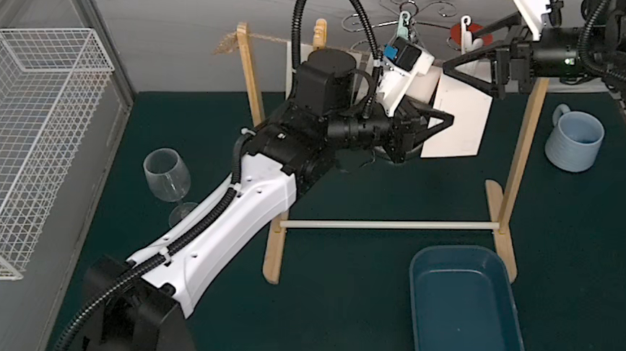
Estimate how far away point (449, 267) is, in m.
0.940
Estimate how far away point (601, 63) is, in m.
0.524
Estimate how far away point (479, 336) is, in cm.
87.5
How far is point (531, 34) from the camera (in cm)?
58.9
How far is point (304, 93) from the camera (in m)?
0.599
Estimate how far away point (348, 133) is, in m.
0.648
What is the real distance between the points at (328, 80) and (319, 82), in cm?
1.0
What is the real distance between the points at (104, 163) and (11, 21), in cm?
42.3
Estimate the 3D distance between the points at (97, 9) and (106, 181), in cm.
35.0
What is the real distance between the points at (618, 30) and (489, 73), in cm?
13.5
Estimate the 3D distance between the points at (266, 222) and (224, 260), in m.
0.064
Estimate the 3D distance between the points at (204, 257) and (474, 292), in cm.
58.0
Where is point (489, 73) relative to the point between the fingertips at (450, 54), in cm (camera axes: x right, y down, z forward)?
3.2, 3.4, -7.4
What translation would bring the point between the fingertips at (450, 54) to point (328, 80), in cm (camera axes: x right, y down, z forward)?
-14.9, 4.4, -8.8
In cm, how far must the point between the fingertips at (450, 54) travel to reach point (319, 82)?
18.6
